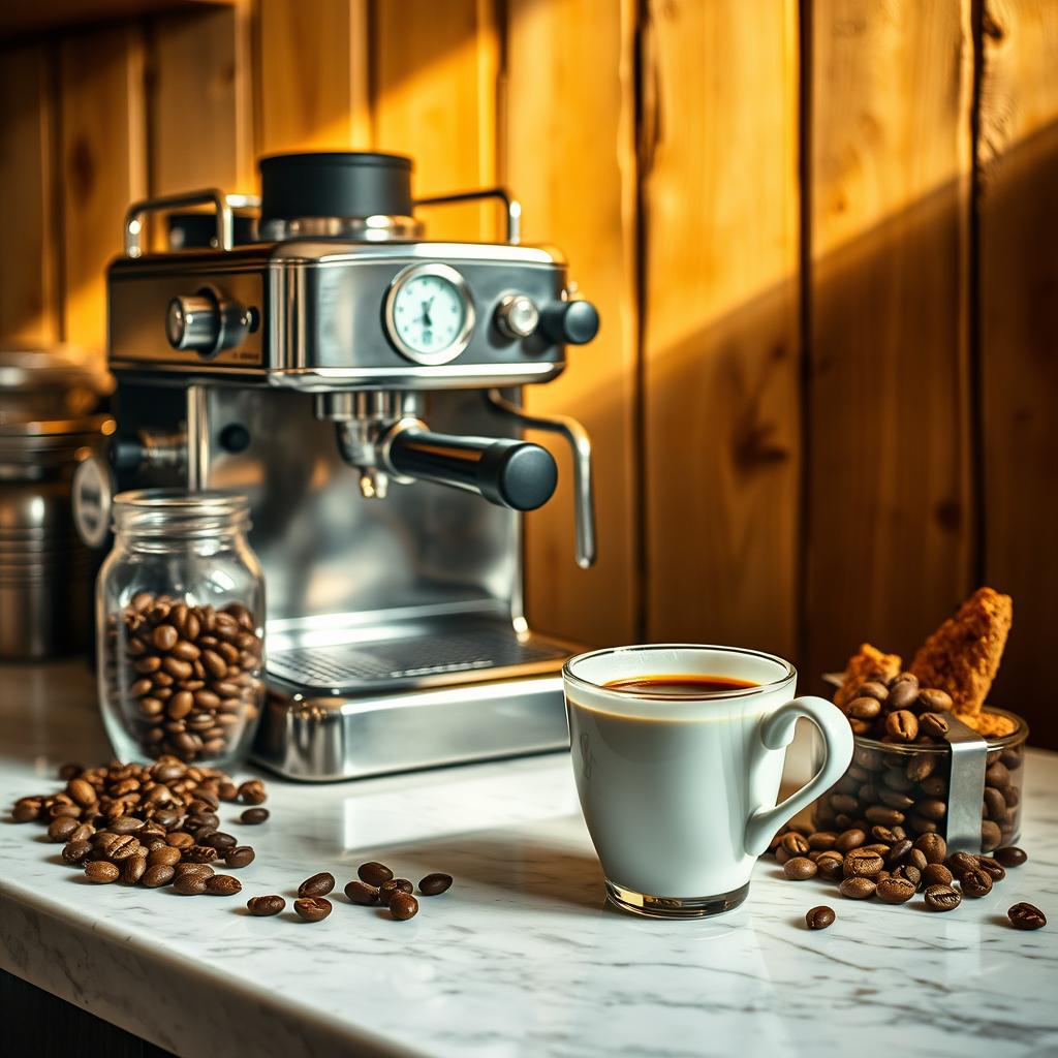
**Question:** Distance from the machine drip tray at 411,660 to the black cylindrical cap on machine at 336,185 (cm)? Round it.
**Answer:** approx. 23 cm

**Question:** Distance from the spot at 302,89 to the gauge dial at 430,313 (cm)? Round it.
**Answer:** approx. 44 cm

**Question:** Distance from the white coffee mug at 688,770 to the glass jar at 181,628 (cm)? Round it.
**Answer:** approx. 29 cm

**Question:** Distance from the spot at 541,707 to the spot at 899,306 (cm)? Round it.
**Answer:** approx. 27 cm

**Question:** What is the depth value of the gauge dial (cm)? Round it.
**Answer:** approx. 107 cm

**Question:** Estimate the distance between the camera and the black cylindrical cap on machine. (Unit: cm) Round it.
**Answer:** approx. 111 cm

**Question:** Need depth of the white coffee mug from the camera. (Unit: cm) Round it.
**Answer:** approx. 89 cm

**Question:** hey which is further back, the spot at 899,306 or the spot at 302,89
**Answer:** the spot at 302,89

